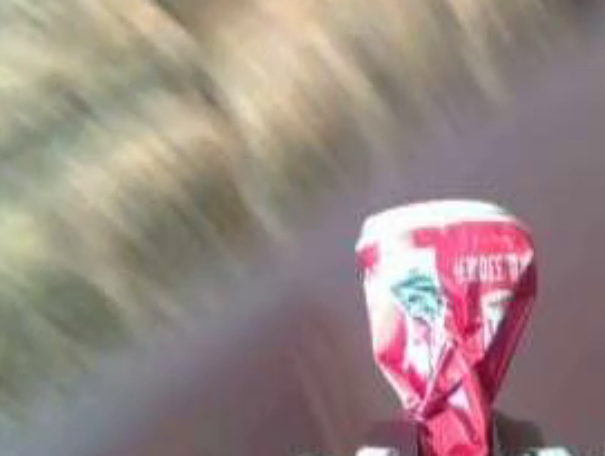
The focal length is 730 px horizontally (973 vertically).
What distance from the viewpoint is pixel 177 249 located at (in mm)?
856

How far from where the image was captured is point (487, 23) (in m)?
0.839

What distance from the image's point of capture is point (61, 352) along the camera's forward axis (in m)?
0.851

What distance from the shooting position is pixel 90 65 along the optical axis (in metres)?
0.935

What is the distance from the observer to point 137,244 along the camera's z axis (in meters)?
0.848

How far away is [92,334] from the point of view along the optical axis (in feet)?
2.833

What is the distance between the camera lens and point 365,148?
30.66 inches

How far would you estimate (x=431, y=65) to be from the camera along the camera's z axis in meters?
0.826

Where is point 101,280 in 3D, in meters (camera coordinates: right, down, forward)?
(-0.218, 0.043, 0.852)

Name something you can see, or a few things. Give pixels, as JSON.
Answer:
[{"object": "crushed red can", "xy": [447, 316]}]
